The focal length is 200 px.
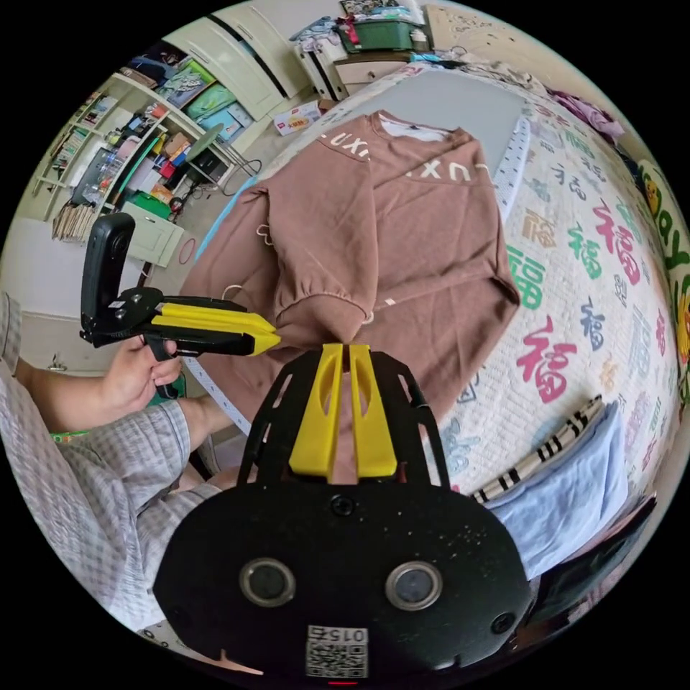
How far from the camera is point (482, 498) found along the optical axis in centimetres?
28.6

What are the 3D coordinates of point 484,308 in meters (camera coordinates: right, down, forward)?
(0.244, -0.076, 0.307)

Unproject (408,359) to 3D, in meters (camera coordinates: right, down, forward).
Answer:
(0.103, 0.013, 0.330)

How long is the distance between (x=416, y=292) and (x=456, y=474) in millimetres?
342

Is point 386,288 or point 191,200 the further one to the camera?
point 191,200

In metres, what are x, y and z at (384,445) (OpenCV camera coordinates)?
(0.013, 0.033, 0.066)

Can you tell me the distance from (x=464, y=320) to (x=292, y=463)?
0.352 metres

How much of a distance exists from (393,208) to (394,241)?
7.9cm

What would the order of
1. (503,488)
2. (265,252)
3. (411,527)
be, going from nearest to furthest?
(411,527), (503,488), (265,252)

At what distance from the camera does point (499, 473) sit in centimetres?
29.0

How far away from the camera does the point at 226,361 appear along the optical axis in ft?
1.413

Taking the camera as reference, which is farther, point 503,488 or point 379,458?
point 503,488

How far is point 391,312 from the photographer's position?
34.3 cm

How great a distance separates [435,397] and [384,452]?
28.0 centimetres

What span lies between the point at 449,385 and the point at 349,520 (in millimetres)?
312

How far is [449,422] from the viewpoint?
1.047ft

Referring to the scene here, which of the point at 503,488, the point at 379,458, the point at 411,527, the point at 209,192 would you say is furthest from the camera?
the point at 209,192

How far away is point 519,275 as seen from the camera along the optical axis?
0.290 meters

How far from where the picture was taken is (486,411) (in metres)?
0.301

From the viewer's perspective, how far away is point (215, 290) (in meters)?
0.455

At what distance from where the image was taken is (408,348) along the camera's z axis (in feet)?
1.086

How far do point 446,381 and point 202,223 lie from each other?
238.6 centimetres
